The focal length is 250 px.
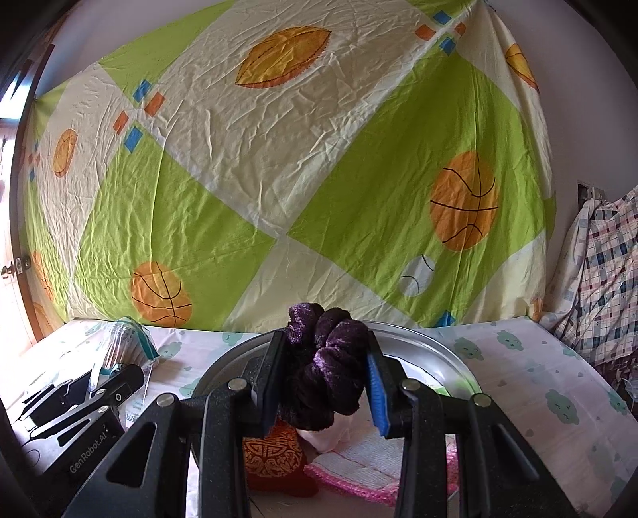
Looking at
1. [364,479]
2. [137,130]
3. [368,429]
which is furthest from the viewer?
[137,130]

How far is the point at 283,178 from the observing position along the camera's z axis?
32.0 centimetres

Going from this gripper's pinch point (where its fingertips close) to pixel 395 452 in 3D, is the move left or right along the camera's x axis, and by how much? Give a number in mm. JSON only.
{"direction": "right", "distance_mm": 56}

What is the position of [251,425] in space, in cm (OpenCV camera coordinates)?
(-2.3, 4.8, 6.5)

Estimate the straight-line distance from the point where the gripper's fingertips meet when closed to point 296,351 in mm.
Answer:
24

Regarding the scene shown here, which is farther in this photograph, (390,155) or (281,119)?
(390,155)

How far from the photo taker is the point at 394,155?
321 millimetres

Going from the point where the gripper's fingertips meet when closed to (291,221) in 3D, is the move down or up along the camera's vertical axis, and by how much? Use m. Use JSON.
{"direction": "up", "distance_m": 0.112}

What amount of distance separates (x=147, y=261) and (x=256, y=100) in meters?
0.323

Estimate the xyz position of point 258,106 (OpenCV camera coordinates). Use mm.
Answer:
(-91, -241, 283)

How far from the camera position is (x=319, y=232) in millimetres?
360

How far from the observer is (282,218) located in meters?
0.338

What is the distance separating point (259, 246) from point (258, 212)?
0.051 m

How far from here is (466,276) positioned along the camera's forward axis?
1.212 ft

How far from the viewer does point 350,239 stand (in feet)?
1.214

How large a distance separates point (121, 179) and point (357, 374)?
0.480 m

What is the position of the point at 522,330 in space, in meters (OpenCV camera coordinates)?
(0.373, 0.104, 0.334)

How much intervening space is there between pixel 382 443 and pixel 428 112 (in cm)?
42.5

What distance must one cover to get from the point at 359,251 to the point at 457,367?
0.738ft

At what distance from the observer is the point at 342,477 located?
0.125 metres

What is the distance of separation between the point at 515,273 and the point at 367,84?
1.318 feet

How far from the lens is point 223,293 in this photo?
0.392 m

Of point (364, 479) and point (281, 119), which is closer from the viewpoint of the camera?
point (364, 479)

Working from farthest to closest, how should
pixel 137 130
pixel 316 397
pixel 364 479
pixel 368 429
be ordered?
pixel 137 130 → pixel 368 429 → pixel 364 479 → pixel 316 397

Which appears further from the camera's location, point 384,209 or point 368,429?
point 384,209

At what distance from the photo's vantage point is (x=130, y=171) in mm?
303

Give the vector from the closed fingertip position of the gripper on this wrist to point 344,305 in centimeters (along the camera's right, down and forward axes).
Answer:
(3.6, 1.5, 27.5)
